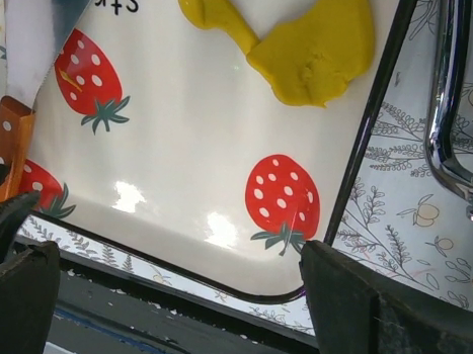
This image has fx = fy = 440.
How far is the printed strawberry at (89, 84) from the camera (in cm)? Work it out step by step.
Physical span ≈ 5.1 cm
Edge pixels: (67, 43), (110, 122)
Span in pixels = √((110 - 67)² + (122 - 43)²) = 90 px
Distance from the camera = focal length × physical span / span in pixels = 440 × 5.1 / 90 = 24.9 cm
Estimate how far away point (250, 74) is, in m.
0.213
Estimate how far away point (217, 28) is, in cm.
20.5
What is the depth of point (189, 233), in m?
0.288
